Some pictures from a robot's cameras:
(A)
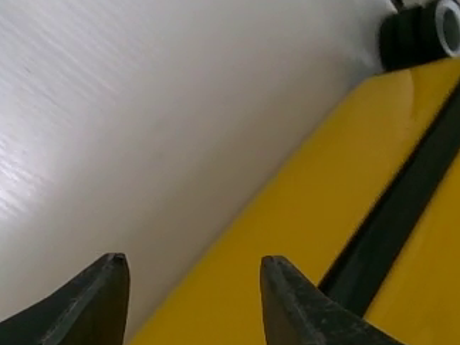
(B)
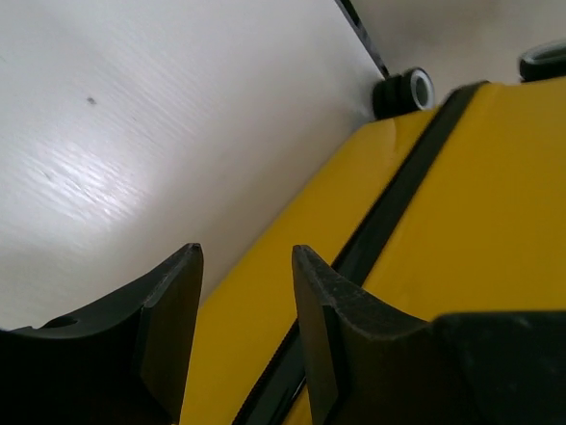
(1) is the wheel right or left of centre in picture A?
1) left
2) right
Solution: 2)
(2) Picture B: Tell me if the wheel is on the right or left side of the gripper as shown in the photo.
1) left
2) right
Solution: 2)
